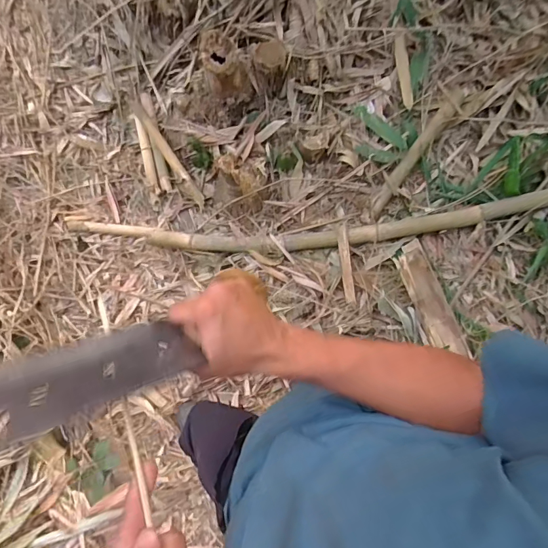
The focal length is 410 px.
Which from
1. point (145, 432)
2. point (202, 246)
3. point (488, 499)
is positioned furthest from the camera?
point (202, 246)

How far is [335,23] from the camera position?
1.54 m

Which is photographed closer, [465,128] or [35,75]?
[465,128]

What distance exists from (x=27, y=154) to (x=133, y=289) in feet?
2.43

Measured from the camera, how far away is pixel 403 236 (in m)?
1.49

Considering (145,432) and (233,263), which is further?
(233,263)

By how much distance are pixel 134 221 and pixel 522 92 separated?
162.4 centimetres

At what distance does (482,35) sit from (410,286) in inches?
41.46

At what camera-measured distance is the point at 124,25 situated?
173.6 centimetres

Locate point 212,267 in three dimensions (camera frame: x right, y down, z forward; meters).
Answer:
(-0.225, -0.025, 1.505)

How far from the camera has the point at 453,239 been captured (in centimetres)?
149.8

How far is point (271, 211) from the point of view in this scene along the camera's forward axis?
1548 millimetres

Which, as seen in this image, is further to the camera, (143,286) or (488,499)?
(143,286)

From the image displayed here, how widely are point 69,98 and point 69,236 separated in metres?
0.61

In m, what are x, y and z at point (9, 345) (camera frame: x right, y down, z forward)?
(-0.807, 0.217, 1.266)

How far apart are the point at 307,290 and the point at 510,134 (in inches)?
38.45

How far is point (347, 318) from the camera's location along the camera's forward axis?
1.38m

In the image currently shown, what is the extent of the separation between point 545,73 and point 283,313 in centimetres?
146.2

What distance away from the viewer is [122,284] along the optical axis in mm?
1530

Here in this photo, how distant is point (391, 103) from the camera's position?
5.053ft

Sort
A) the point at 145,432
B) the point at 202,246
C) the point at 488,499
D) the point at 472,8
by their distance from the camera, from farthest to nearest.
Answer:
the point at 472,8
the point at 202,246
the point at 145,432
the point at 488,499

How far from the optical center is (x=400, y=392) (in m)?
0.38

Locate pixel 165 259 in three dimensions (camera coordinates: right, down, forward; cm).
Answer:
(-40.8, -5.5, 155.8)
